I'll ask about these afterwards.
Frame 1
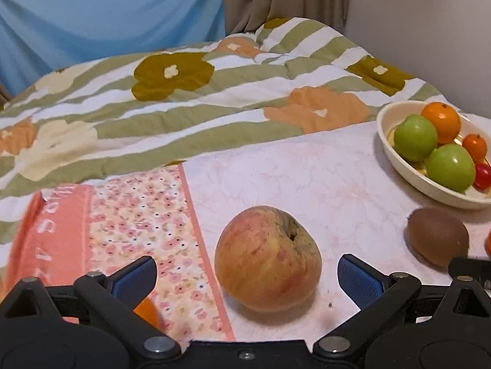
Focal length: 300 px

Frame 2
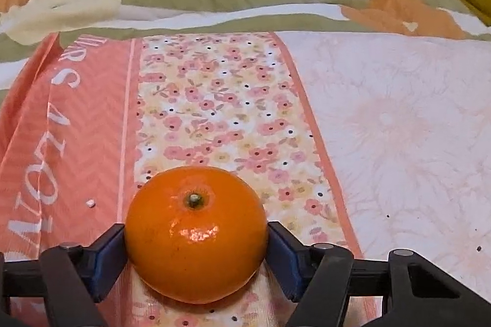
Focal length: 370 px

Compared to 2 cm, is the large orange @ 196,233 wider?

yes

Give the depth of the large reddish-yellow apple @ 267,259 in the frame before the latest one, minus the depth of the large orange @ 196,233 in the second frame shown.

3.9 cm

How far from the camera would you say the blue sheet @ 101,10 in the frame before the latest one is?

roughly 104.8 cm

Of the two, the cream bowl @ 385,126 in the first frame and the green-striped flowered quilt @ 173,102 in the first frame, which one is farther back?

the green-striped flowered quilt

